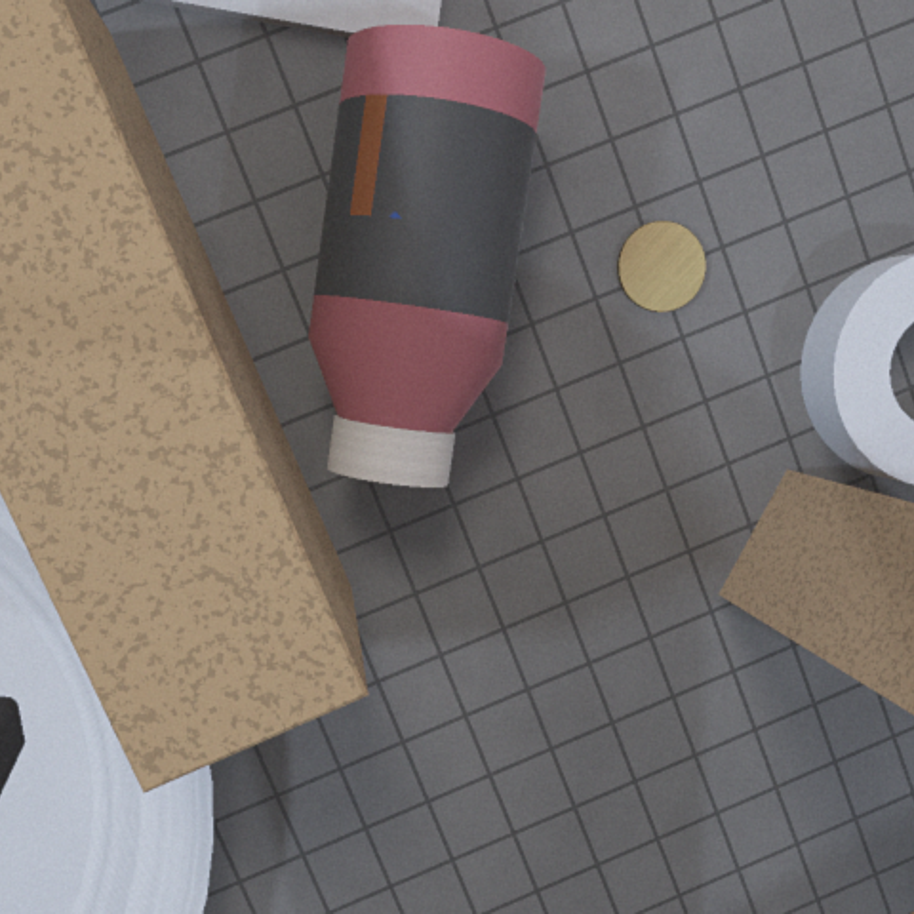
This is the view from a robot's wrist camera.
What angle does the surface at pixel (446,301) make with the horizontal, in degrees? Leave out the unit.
14
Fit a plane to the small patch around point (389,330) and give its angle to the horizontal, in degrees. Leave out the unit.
15
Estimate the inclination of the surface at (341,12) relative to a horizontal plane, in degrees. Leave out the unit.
0
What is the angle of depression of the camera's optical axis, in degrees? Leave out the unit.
80
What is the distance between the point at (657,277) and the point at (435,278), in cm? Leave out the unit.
8.0
